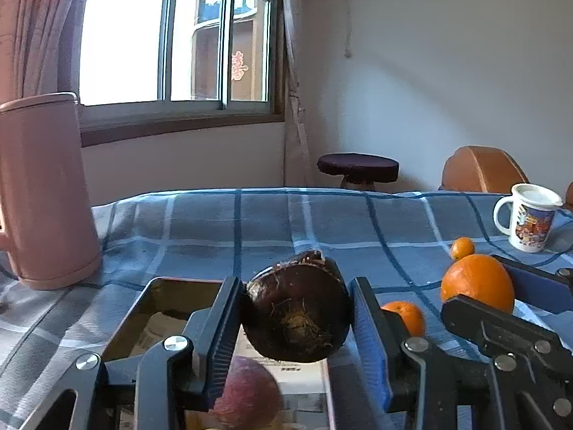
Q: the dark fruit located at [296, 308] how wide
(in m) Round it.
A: About 0.04 m.
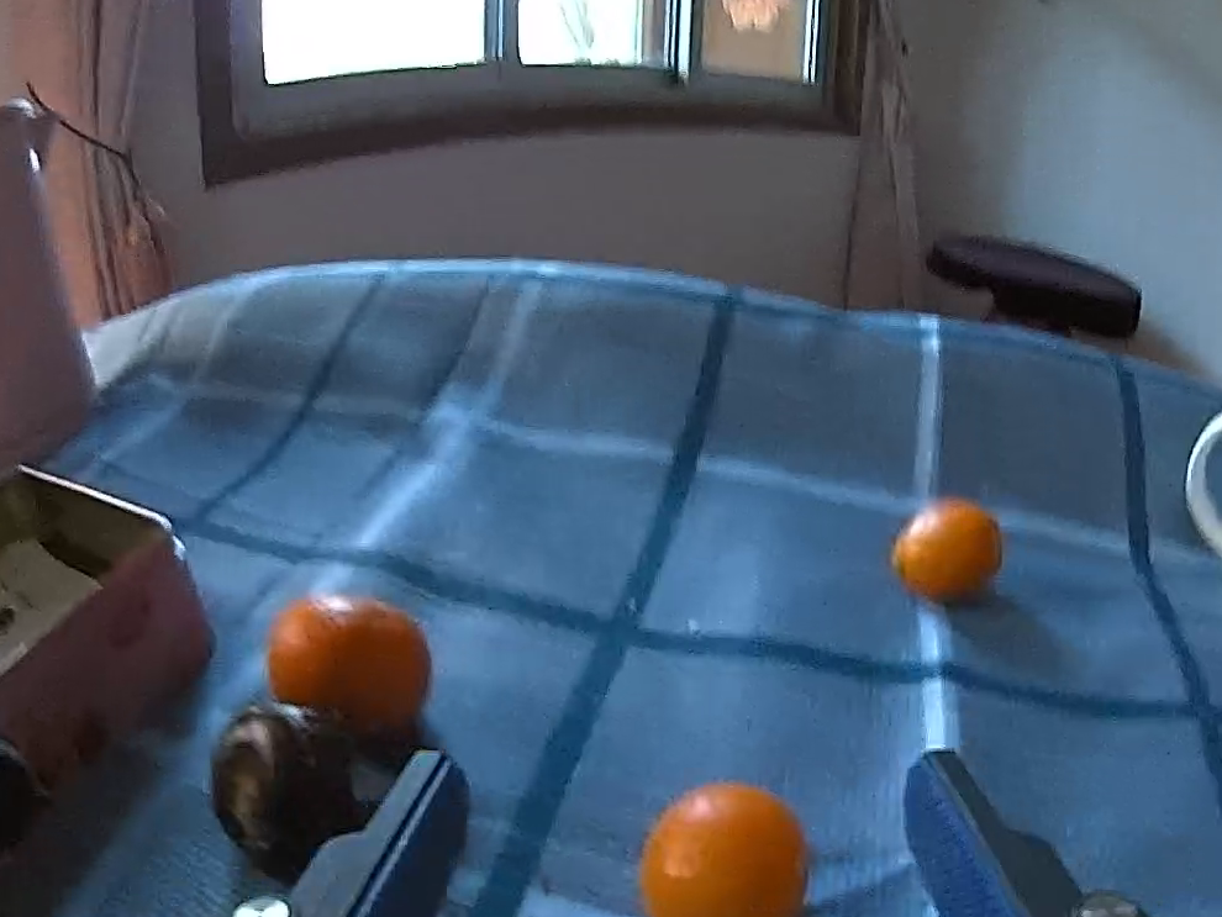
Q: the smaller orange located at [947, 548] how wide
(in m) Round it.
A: About 0.04 m.
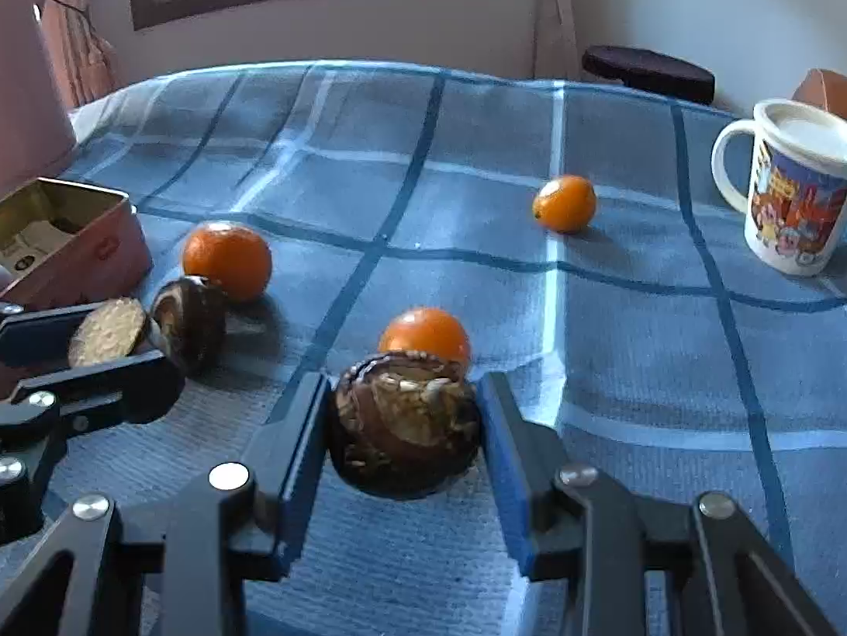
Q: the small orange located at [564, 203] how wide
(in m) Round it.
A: About 0.04 m.
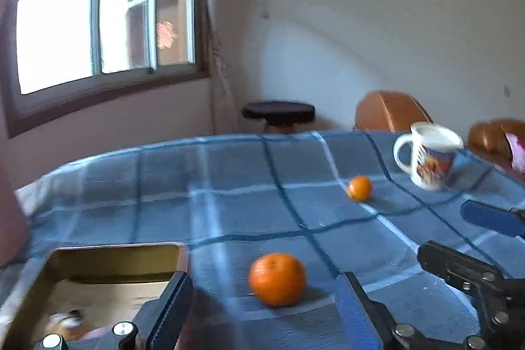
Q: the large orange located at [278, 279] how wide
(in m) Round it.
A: About 0.05 m.
